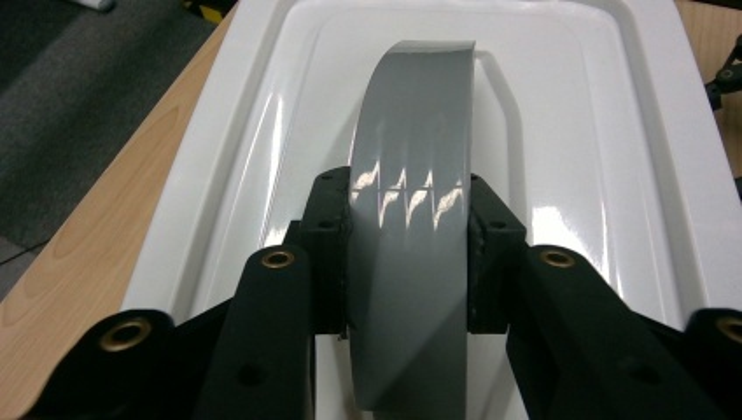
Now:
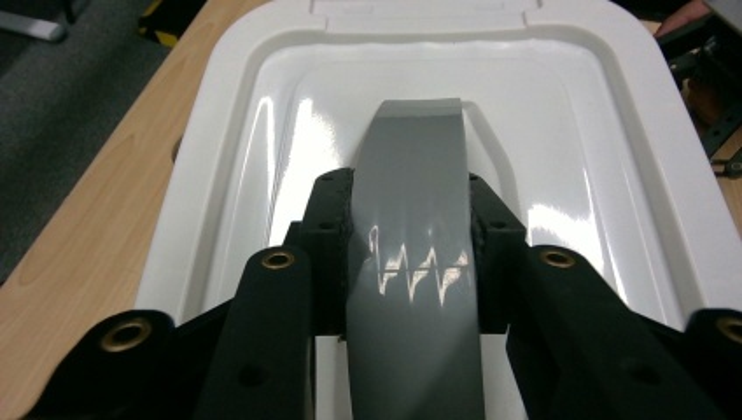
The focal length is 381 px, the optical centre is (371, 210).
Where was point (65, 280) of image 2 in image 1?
[99, 257]
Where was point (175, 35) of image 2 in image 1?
[220, 11]
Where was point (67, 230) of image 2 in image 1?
[104, 204]
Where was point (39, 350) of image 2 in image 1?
[69, 329]
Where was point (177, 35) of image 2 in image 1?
[222, 12]
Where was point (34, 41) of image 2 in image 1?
[83, 9]
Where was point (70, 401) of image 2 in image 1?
on the gripper
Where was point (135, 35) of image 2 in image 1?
[180, 9]
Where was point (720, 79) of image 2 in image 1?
out of view
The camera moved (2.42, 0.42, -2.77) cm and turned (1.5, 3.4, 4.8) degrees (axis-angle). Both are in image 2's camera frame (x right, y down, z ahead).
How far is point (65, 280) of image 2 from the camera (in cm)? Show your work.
Same point in image 1: (99, 257)
Lens distortion: small
Without the rotation = (99, 257) rotated by (-1.5, -3.4, -4.8) degrees = (68, 294)
Disparity in y = 294 - 280 = 14 px
Pixels from centre = 294 - 210 = 84 px
Depth = (focal length * move down - pixels from centre * move ahead) / disparity = (381 * 0.42 - 84 * (-2.77)) / 14 = (160.02 - (-232.68)) / 14 = 392.7 / 14 = 28.1 cm
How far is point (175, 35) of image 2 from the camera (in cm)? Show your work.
Same point in image 1: (220, 11)
Lens distortion: small
Without the rotation = (220, 11) rotated by (-1.5, -3.4, -4.8) degrees = (179, 33)
Disparity in x = 179 - 175 = 4 px, too small to triangulate
Depth: about 125.9 cm
